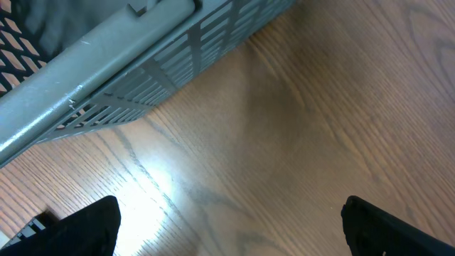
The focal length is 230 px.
Under 2 inches from my fingertips to the grey basket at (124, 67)? (Y/N) Answer: N
